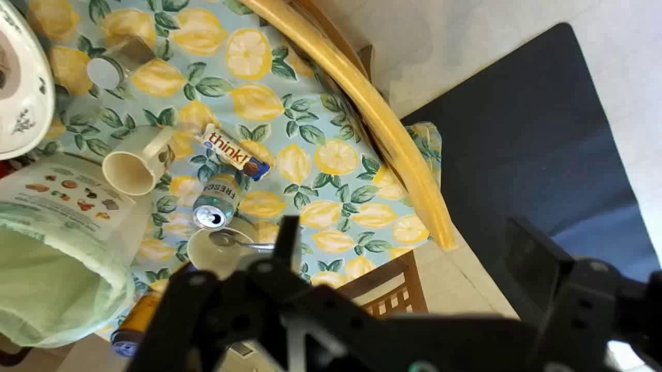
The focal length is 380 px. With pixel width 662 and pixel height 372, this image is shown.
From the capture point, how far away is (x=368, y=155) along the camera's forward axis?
69.0 cm

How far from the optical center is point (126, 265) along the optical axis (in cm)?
60.4

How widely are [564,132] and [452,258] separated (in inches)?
30.90

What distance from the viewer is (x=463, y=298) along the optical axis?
2.07 metres

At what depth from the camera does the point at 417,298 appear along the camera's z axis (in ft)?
3.92

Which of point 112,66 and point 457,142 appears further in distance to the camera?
point 457,142

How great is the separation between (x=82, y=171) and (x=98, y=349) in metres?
0.46

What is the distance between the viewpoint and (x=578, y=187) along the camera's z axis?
5.286 ft

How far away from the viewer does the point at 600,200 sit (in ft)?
5.39

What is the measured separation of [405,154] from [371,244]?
377 millimetres

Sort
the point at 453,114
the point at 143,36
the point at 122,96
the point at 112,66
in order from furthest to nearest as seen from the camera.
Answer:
the point at 453,114, the point at 122,96, the point at 143,36, the point at 112,66

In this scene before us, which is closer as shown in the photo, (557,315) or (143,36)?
(557,315)

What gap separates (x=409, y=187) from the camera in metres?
0.53

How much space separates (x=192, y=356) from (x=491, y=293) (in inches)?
87.27

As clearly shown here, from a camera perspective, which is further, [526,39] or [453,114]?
[453,114]

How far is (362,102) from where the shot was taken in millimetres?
428

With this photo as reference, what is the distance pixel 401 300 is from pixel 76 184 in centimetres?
96.1

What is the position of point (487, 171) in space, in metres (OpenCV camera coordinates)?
(0.656, -0.066, 1.600)

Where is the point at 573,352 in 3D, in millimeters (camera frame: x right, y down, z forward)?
(47, 32, 74)

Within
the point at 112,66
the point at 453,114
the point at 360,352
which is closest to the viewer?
the point at 360,352

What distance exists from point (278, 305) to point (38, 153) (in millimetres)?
789

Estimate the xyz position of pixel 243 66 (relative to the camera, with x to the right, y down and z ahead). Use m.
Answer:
(-0.140, -0.190, 0.599)

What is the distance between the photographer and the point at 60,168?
0.65 metres
